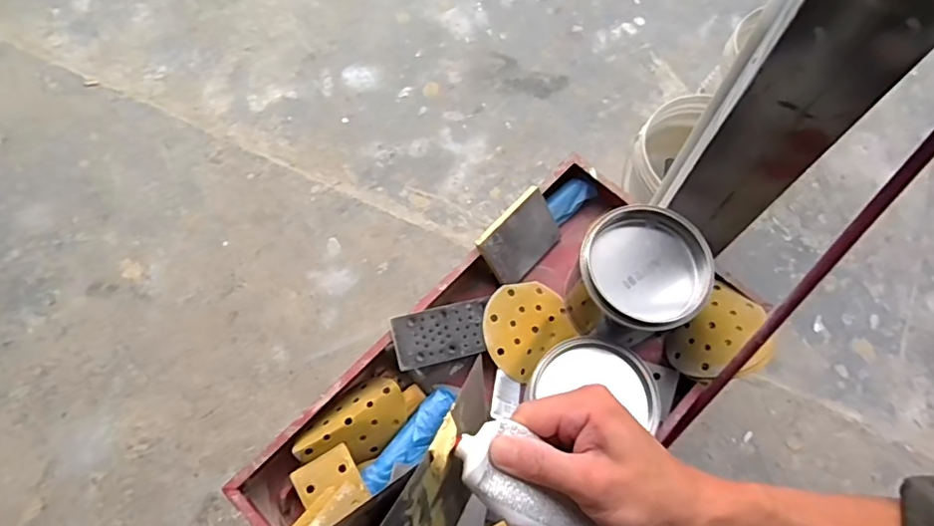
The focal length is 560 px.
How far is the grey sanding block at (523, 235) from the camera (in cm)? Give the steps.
Edges: (489, 267), (549, 209)
True span ≈ 11.8 cm
Span in pixels = √((549 - 489)² + (267 - 209)²) = 83 px
Distance from the camera = focal length × true span / span in pixels = 560 × 11.8 / 83 = 79.6 cm
